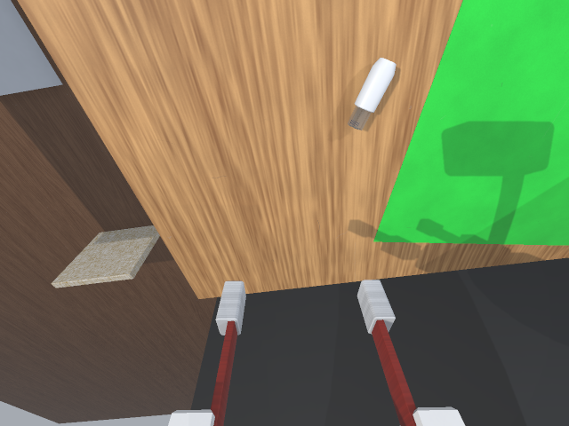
Question: Tell me by how much the point at (x=453, y=136) is farther from the camera than the point at (x=109, y=90). Report lengths in inches. Roughly is fine. Answer in JSON.
Answer: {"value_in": 1}

Question: Depth reading at the plug seen at (x=372, y=92) (inches)? Roughly is fine. Answer in JSON.
Answer: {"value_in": 7}

Question: i need the depth for the point at (x=158, y=75)
Report lengths in inches. Roughly is fine. Answer in JSON.
Answer: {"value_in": 7}

